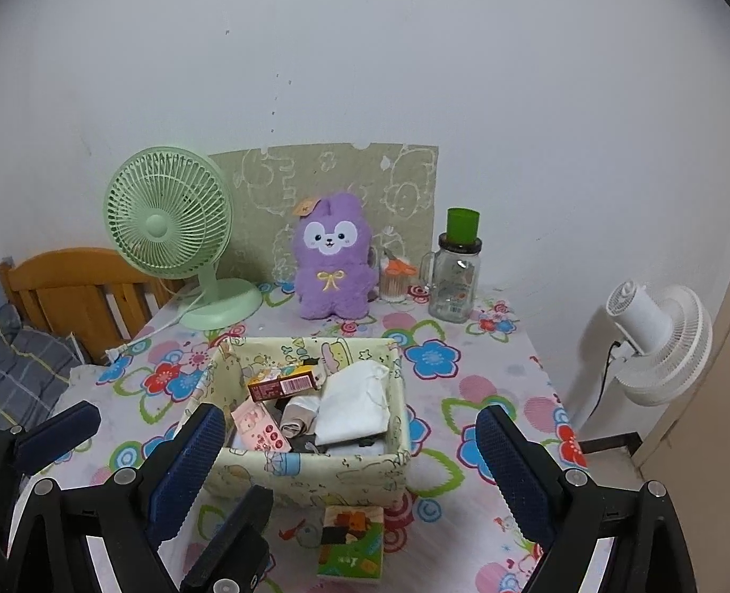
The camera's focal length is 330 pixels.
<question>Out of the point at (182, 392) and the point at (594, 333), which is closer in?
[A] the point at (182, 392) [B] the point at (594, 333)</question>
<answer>[A]</answer>
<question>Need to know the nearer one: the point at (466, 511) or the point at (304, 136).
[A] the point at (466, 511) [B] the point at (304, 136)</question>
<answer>[A]</answer>
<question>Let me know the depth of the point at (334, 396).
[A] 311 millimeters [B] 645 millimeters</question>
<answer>[A]</answer>
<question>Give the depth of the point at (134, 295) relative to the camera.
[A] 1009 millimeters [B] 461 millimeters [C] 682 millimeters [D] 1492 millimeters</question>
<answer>[C]</answer>
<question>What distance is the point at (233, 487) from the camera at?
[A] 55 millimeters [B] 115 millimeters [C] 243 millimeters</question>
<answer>[C]</answer>
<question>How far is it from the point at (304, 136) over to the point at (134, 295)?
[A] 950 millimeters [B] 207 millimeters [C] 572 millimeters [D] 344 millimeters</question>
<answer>[C]</answer>
